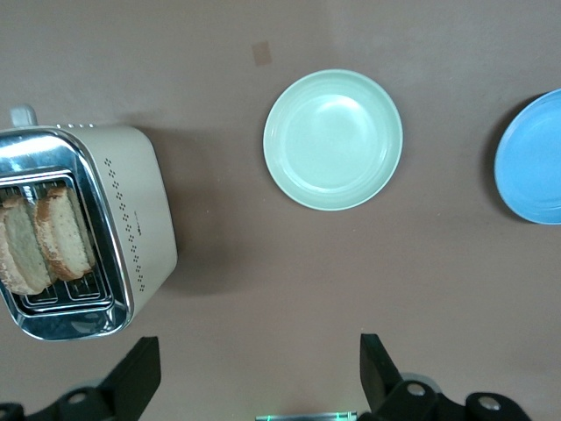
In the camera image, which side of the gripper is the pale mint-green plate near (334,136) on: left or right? right
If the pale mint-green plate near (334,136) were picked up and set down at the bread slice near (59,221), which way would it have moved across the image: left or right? left
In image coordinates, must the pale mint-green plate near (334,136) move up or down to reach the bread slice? down
